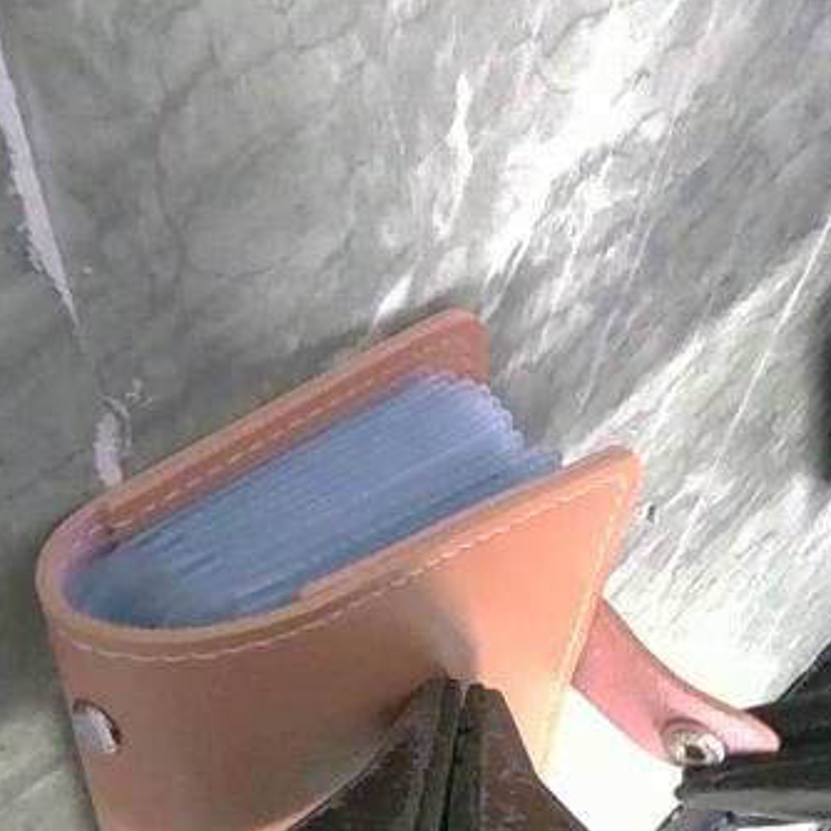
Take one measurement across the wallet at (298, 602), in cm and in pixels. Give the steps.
Real span ≈ 7.4 cm
Opposite edges: (56, 660), (625, 526)
Apparent span = √((625 − 56)² + (660 − 526)²) = 585 px
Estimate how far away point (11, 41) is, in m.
0.084
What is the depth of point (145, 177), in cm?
10.0
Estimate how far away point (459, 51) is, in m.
0.121
